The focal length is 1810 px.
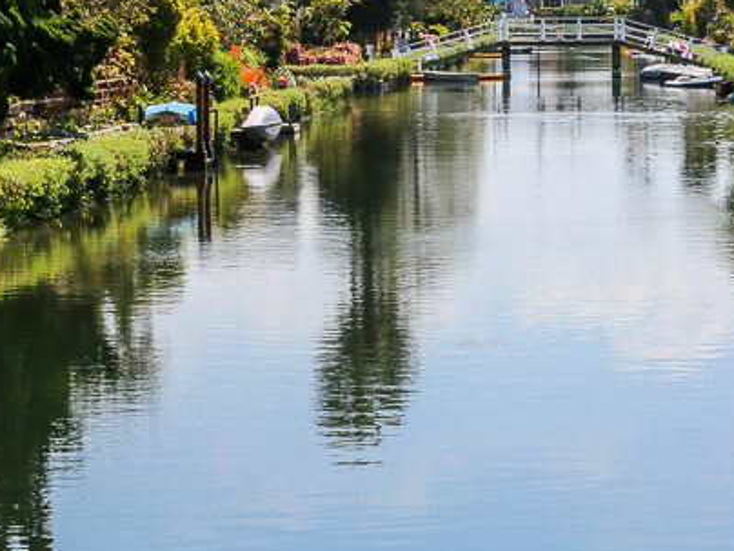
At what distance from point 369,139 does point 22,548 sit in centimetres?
4412

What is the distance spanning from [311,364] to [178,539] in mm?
7206

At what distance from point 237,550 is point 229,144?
4013cm

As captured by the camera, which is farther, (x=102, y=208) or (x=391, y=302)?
(x=102, y=208)

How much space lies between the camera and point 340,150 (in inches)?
2086

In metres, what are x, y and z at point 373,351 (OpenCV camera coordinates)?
(0.08, 0.89, 21.37)

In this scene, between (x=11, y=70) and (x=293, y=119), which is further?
(x=293, y=119)

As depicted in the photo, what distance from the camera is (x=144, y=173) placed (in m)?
42.6

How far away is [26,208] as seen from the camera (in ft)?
110

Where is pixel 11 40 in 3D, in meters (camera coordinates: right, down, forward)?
(-6.55, -4.35, 33.98)

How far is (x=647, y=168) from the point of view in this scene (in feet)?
152

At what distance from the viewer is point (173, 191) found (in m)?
41.3

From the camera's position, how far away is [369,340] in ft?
72.5

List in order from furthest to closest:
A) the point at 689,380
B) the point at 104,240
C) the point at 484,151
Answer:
the point at 484,151 → the point at 104,240 → the point at 689,380

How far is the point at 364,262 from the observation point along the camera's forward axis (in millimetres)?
29555

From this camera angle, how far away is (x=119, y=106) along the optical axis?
49.4 m

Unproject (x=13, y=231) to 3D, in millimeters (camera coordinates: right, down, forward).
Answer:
(-6335, -793, 33128)

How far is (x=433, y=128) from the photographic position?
62.1 metres

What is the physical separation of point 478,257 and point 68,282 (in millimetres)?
6845

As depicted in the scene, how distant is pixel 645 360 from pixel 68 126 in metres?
26.9

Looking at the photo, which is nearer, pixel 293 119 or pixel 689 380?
pixel 689 380

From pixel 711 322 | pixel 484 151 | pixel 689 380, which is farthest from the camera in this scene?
pixel 484 151

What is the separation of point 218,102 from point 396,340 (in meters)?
34.2
